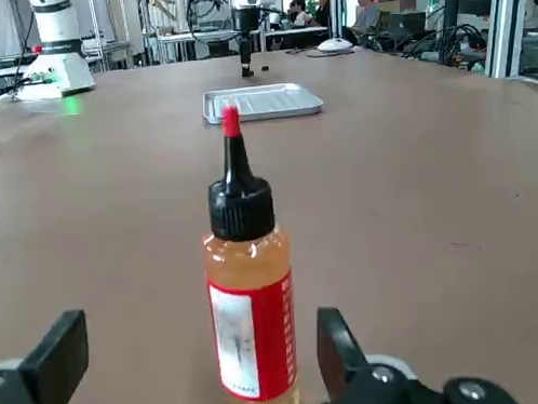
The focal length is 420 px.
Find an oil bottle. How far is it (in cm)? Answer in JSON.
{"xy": [249, 294], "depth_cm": 14.0}
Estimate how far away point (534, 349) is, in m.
0.192
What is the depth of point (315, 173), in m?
0.432
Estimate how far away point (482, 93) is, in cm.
68.7
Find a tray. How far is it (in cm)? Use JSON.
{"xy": [261, 102], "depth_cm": 78.9}
